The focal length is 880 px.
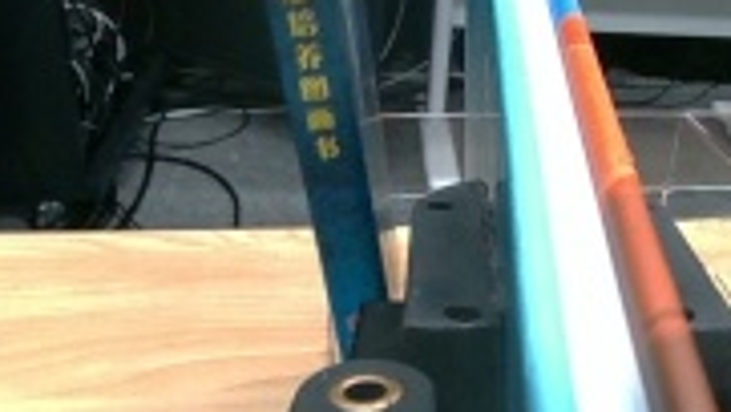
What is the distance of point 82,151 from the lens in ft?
5.178

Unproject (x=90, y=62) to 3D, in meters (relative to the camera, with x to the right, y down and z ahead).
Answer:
(-0.506, -0.267, 1.685)

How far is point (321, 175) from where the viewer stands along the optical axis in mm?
123

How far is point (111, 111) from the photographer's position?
68.44 inches

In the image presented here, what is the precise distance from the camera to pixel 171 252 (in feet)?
1.631

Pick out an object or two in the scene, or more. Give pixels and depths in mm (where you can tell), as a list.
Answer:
- thin colourful book [551,147]
- blue book [296,6]: 115 mm

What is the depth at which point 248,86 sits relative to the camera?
6.570 ft

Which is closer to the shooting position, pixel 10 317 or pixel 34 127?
pixel 10 317

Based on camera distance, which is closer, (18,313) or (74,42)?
(18,313)

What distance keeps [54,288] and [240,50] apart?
60.18 inches

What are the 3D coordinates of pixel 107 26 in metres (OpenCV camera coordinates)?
(-0.505, -0.355, 1.784)

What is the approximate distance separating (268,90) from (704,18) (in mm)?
992

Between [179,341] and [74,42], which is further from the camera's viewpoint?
[74,42]

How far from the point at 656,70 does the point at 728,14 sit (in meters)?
0.336

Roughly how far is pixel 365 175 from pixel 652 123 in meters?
0.288

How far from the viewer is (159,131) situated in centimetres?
198.4

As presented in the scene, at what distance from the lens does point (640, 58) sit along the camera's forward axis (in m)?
2.214

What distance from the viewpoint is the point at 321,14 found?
4.53 inches
